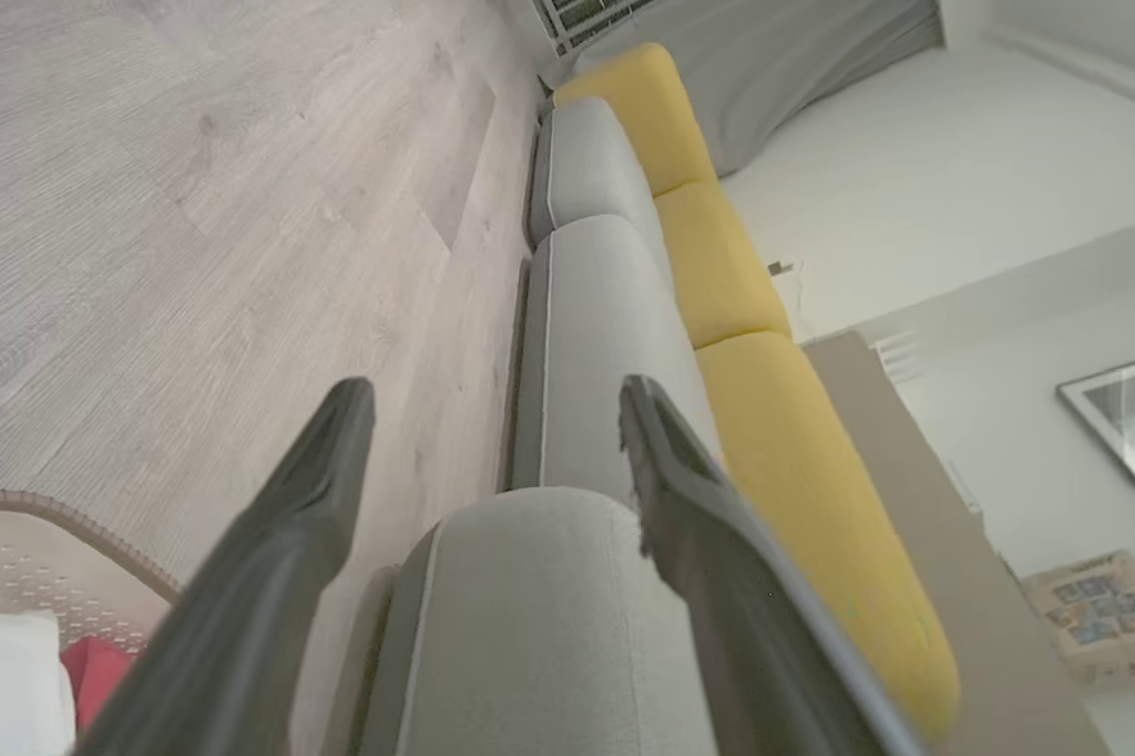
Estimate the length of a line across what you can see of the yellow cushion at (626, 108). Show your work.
Real size ≈ 64.8 cm
Edge pixels: (605, 63), (665, 192)
Apparent size = √((665 − 605)² + (192 − 63)²) = 142 px
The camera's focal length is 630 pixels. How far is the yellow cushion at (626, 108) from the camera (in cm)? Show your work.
Depth = focal length × real size / apparent size = 630 × 64.8 / 142 = 287.5 cm
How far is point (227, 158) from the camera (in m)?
0.840
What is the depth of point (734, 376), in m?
1.891
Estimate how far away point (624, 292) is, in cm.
147.4
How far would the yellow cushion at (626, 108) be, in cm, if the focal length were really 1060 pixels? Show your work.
Depth = focal length × real size / apparent size = 1060 × 64.8 / 142 = 483.7 cm
